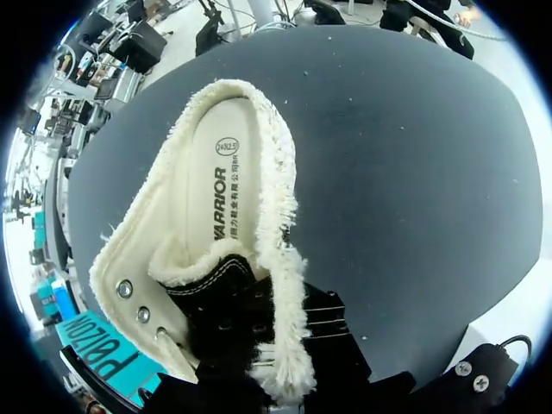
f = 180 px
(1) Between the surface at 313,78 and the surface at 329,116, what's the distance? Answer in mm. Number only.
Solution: 42
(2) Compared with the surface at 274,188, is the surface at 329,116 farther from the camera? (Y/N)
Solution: Y
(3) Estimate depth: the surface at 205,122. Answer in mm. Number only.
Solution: 98
